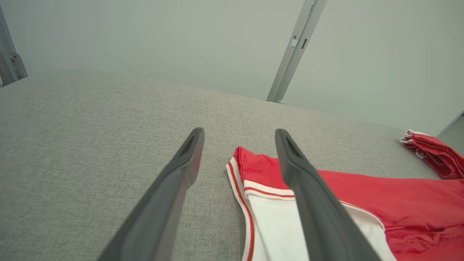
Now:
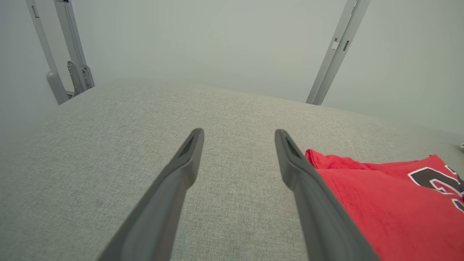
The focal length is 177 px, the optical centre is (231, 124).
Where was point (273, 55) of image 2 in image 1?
[234, 49]
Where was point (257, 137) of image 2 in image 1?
[208, 140]
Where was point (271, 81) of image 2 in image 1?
[232, 76]
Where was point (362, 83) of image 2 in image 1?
[318, 80]
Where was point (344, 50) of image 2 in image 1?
[303, 48]
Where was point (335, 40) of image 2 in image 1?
[294, 37]
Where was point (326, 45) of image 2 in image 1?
[285, 42]
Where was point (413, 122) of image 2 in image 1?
[360, 116]
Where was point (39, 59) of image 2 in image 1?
out of view
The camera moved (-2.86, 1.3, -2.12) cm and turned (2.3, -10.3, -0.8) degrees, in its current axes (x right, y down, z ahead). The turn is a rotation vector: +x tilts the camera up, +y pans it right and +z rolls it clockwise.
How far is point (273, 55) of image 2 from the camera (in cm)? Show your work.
Match in image 1: (234, 49)
Lens distortion: small
Corrected for the turn = (234, 49) rotated by (-2.3, 10.3, 0.8) degrees = (267, 56)
Parallax in x = 267 − 273 = -6 px, too small to triangulate
Estimated depth ≈ 66.5 cm
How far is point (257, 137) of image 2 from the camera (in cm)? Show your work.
Match in image 1: (208, 140)
Lens distortion: small
Corrected for the turn = (208, 140) rotated by (-2.3, 10.3, 0.8) degrees = (240, 147)
Parallax in x = 240 − 257 = -17 px
Pixels from centre = 240 − 231 = 9 px
Depth = (focal length × move right − pixels from centre × move ahead) ÷ parallax = (177 × (-2.86) − 9 × (-2.12)) ÷ (-17) = (-506.22 − (-19.08)) ÷ (-17) = -487.14 ÷ (-17) = 28.7 cm
